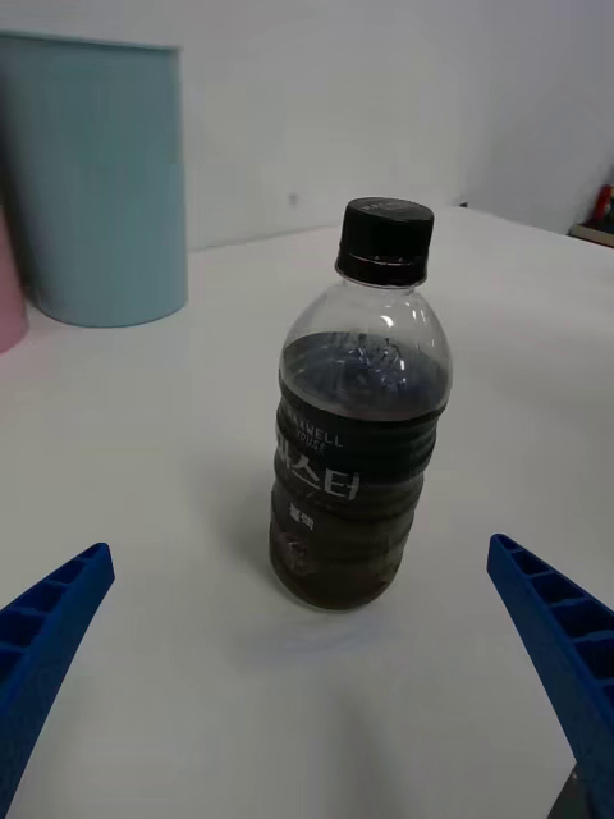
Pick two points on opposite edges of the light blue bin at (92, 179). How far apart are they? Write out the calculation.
Actual span ~ 21.8 cm
Opposite edges: (94, 42), (94, 326)
Span in pixels = 326 - 42 = 284 px
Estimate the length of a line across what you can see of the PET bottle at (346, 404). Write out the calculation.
Actual span ~ 6.3 cm
Opposite edges: (280, 400), (444, 410)
Span in pixels = sqrt((444 - 280)**2 + (410 - 400)**2) = 164 px
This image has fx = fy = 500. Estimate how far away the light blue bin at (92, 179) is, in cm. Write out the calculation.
Distance from the camera = focal length * actual span / span in pixels = 500 * 21.8 / 284 = 38.4 cm
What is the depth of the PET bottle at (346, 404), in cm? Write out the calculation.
Distance from the camera = focal length * actual span / span in pixels = 500 * 6.3 / 164 = 19.2 cm
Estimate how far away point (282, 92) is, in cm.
62.6
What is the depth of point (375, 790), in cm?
18.7
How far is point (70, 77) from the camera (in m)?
0.350
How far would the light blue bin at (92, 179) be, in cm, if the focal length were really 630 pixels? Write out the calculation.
Distance from the camera = focal length * actual span / span in pixels = 630 * 21.8 / 284 = 48.4 cm
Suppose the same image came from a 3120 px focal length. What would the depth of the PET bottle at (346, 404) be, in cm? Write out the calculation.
Distance from the camera = focal length * actual span / span in pixels = 3120 * 6.3 / 164 = 119.9 cm
